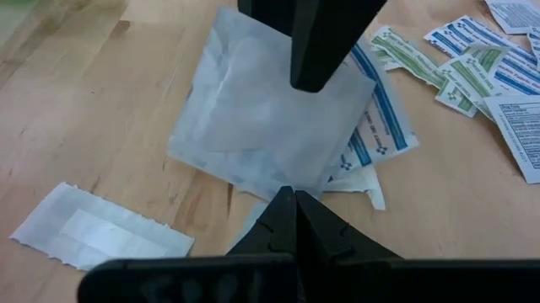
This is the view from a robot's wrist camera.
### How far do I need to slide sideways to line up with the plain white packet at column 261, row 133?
1.4 cm left

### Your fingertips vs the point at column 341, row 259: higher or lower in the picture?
higher

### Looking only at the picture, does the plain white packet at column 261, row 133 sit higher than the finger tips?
yes

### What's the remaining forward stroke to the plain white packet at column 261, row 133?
~1.1 cm

